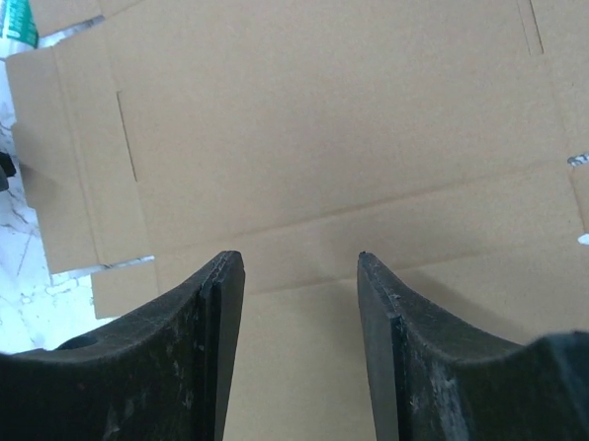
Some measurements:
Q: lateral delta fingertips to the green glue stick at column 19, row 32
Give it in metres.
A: Left 0.172 m.
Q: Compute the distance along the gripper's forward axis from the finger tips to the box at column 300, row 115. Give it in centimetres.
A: 8.0 cm.
